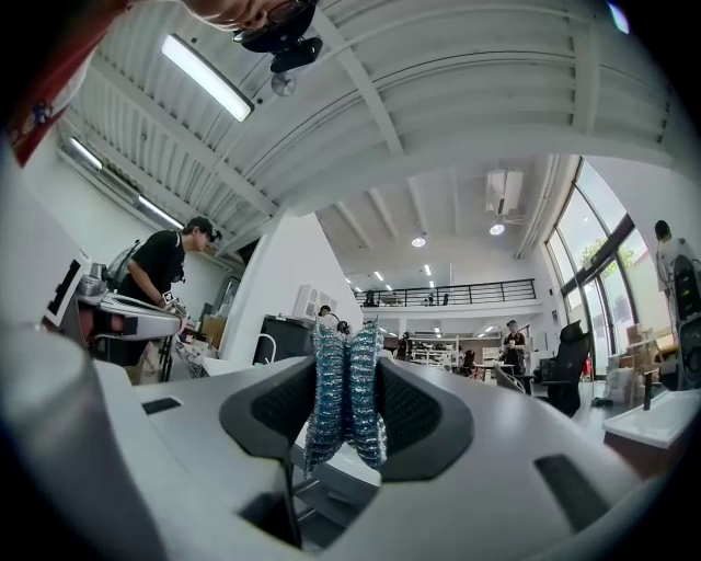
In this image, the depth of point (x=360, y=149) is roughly 1.39 metres.
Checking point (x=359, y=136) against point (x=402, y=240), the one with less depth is point (x=359, y=136).
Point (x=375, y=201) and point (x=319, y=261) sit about 3.27 metres from each other.
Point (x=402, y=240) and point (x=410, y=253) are 0.68 metres apart.
